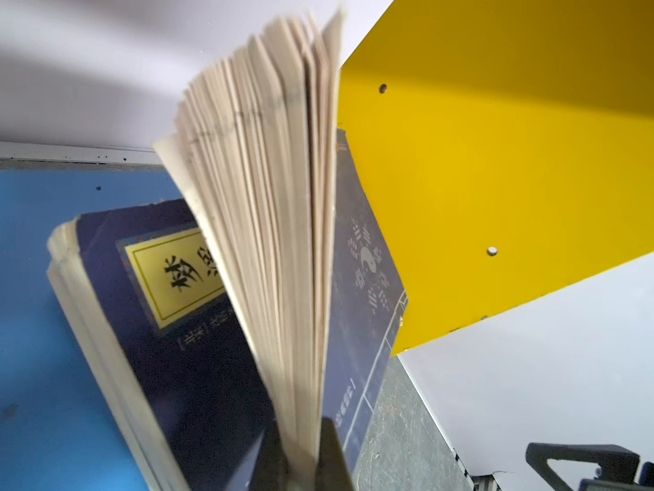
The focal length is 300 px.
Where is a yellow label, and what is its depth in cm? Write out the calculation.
Pixel: (174, 266)
Endpoints: (160, 237), (193, 309)
Apparent span = √((193 − 160)² + (309 − 237)²) = 79 px
True span ≈ 3.0 cm
Depth = focal length × true span / apparent span = 300 × 3.0 / 79 = 11.4 cm
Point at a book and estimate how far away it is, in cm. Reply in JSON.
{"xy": [150, 312], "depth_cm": 10.8}
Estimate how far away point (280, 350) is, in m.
0.071
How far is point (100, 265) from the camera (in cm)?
9.9
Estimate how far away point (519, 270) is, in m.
0.185
